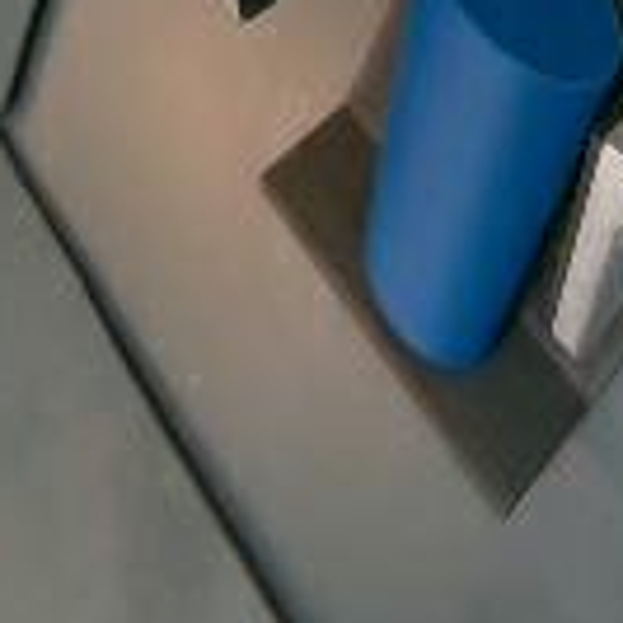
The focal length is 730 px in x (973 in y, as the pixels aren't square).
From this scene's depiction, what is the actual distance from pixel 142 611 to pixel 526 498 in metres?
0.168

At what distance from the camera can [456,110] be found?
16.3 centimetres

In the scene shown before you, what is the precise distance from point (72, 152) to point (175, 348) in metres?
0.098

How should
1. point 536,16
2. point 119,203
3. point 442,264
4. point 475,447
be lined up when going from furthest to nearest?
point 119,203, point 475,447, point 442,264, point 536,16

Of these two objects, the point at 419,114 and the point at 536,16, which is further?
the point at 419,114

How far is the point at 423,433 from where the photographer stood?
0.896ft

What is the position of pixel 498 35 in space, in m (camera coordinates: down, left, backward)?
(-0.043, -0.039, -0.147)

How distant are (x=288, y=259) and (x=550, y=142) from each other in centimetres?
15.9

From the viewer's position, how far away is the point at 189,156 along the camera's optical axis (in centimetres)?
33.0

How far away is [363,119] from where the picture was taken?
10.45 inches

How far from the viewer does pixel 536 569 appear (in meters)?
0.252

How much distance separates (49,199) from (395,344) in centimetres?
23.4

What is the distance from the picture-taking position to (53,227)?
393 millimetres

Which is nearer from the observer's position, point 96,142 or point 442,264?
point 442,264

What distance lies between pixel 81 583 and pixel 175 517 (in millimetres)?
43

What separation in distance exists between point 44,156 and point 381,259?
0.239 metres

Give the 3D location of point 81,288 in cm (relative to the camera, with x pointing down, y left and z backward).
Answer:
(-0.9, 11.3, -37.4)

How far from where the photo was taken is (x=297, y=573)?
1.046 feet

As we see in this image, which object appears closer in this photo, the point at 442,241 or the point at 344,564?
the point at 442,241

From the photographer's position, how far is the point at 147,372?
36.2cm

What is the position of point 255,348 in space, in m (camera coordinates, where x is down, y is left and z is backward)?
(0.012, 0.023, -0.319)

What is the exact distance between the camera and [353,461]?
0.294m

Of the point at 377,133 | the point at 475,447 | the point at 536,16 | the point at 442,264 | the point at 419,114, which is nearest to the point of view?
the point at 536,16
